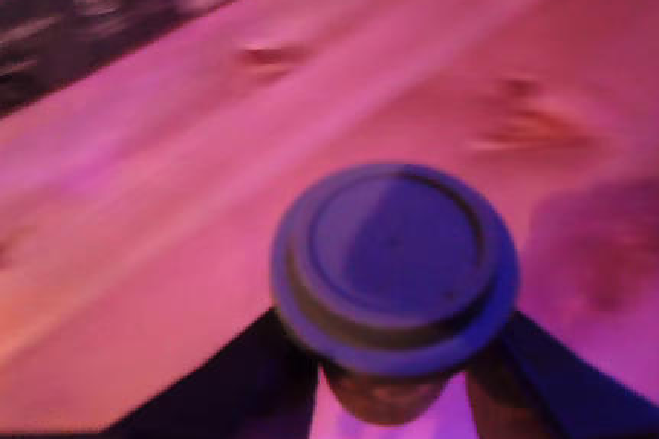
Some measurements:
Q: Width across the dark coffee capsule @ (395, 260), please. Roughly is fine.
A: 3 cm
